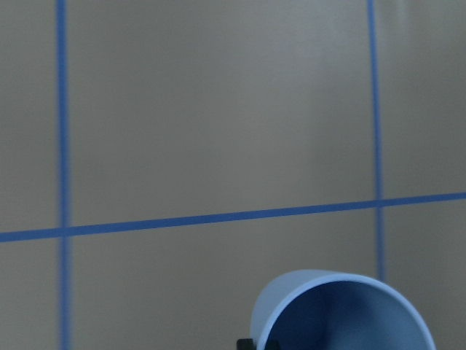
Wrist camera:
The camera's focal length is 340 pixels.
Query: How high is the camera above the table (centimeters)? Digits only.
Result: 41.3
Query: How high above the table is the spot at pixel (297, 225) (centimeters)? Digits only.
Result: 0.0
